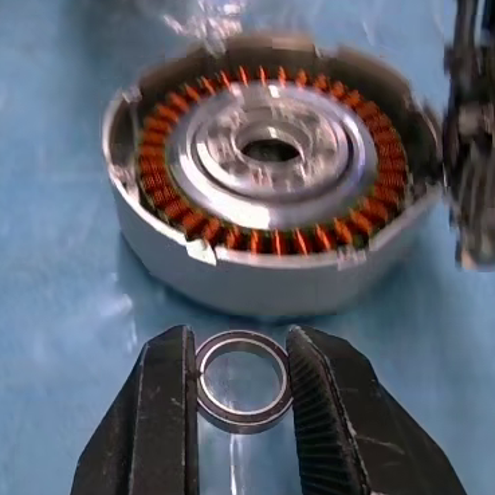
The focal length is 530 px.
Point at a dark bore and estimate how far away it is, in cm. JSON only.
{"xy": [268, 148], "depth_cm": 15.0}
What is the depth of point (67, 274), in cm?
15.6
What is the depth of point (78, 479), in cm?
6.4
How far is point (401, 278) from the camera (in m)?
0.15
